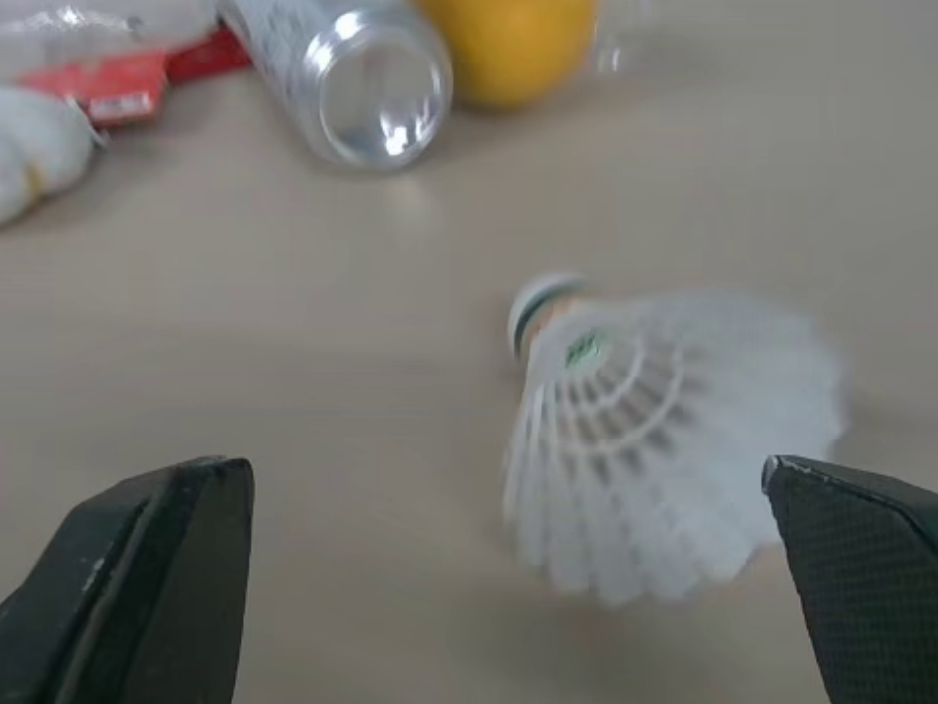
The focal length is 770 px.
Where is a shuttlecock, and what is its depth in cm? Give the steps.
Position in the image: (668, 442)
Opposite edges: (514, 437), (833, 445)
Span in pixels = √((833 - 514)² + (445 - 437)²) = 319 px
Physical span ≈ 6.9 cm
Distance from the camera = focal length · physical span / span in pixels = 770 · 6.9 / 319 = 16.7 cm
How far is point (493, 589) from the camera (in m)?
0.150
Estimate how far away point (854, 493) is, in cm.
8.3
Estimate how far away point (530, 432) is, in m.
0.170
